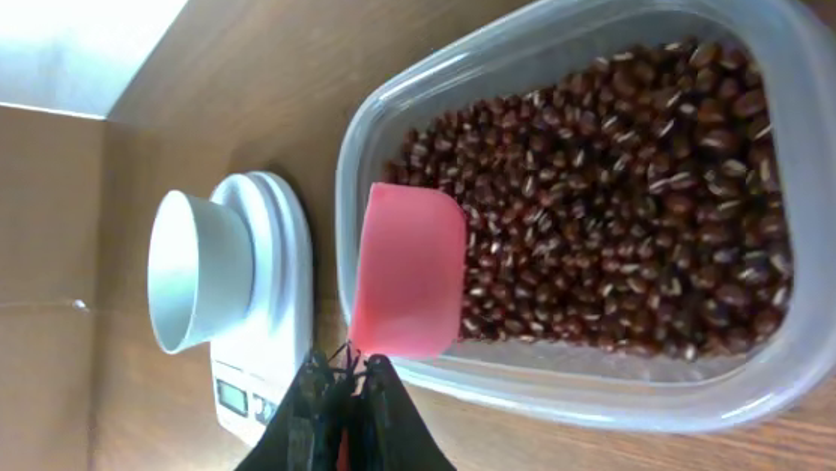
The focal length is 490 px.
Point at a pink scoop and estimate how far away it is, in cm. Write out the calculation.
Position in the image: (406, 321)
Edge pixels: (401, 355), (421, 189)
Span in pixels = √((421 − 401)² + (355 − 189)²) = 167 px
True span ≈ 3.8 cm
Depth = focal length × true span / span in pixels = 490 × 3.8 / 167 = 11.1 cm
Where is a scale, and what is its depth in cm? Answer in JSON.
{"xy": [259, 351], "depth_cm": 37.2}
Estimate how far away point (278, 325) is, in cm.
35.1
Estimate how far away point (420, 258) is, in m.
0.110
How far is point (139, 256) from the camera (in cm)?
77.3
